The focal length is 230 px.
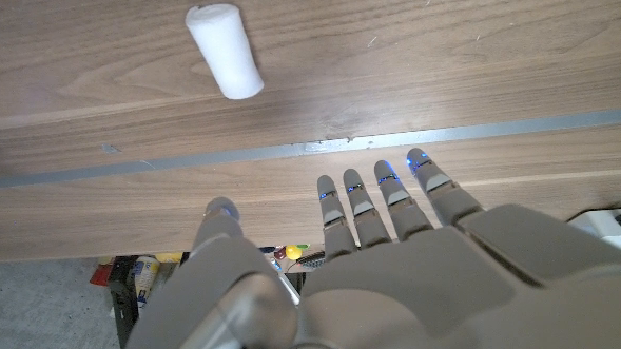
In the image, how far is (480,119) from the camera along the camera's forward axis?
24.0cm

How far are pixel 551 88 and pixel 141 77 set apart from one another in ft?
1.209

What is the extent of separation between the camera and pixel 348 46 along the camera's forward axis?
0.189 m

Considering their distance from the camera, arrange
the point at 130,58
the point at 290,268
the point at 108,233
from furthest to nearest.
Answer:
1. the point at 290,268
2. the point at 108,233
3. the point at 130,58

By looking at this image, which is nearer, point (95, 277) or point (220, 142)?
point (220, 142)

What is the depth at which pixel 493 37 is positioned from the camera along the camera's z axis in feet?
0.598

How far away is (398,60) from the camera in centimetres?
19.7

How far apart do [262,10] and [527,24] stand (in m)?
0.198

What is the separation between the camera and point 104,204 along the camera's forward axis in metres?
0.358

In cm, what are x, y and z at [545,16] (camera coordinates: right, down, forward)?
(17.3, -10.6, 17.1)

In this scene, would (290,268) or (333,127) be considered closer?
(333,127)

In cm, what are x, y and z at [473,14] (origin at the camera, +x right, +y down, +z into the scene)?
(11.9, -10.7, 17.1)

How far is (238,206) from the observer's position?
1.195 feet

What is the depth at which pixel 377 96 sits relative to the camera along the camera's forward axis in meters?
0.222

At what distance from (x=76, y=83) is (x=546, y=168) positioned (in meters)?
0.526

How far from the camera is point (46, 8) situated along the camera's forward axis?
17.2cm

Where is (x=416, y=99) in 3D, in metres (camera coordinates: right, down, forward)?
(0.102, -0.066, 0.224)

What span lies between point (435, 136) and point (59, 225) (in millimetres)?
603

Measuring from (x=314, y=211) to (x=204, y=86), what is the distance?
0.757ft

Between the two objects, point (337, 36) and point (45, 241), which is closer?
point (337, 36)

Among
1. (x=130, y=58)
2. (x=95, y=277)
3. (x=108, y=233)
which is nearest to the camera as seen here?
(x=130, y=58)

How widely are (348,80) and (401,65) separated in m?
0.045

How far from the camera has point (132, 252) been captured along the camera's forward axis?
0.504 m
